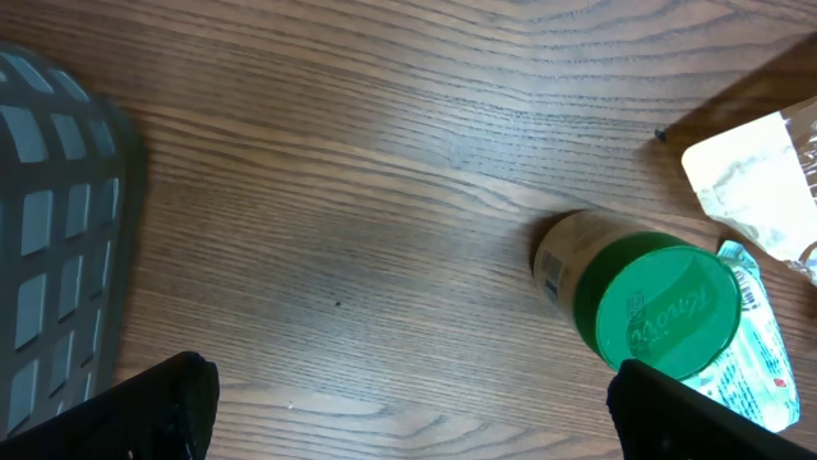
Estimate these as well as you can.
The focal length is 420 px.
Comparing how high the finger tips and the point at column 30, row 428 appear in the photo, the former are higher.
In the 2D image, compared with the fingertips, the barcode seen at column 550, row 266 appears higher.
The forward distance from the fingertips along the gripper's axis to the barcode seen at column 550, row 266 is 12 centimetres.
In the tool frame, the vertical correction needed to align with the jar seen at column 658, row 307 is 4 centimetres down.
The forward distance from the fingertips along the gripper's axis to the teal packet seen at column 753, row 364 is 12 centimetres.
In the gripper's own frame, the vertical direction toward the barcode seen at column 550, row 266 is down.
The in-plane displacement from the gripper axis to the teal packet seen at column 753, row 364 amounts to 21 centimetres right and 11 centimetres down.
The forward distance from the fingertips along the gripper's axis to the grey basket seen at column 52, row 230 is 7 centimetres.
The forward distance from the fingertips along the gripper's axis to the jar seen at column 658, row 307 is 8 centimetres.
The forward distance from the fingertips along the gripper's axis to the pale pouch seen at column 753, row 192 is 13 centimetres.
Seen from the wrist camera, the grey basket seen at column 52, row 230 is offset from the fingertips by 13 centimetres left.
